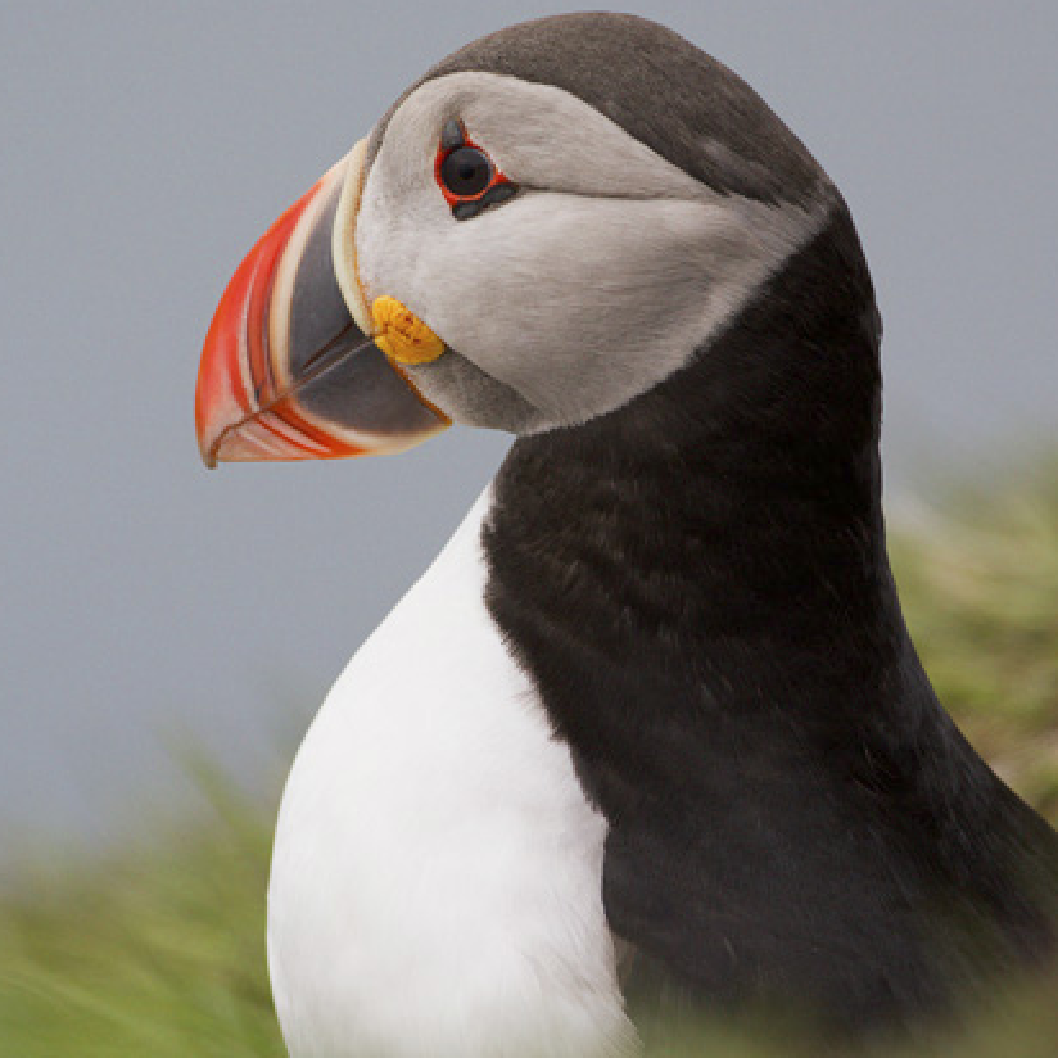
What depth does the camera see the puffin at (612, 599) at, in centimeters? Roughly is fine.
The puffin at (612, 599) sits about 39cm away.
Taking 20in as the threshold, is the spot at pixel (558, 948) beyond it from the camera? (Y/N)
N
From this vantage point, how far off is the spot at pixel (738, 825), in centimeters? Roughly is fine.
It's roughly 38cm from the lens.
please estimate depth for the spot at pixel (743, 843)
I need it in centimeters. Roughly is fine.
About 37cm from the camera.
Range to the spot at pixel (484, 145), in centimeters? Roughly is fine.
Roughly 39cm.
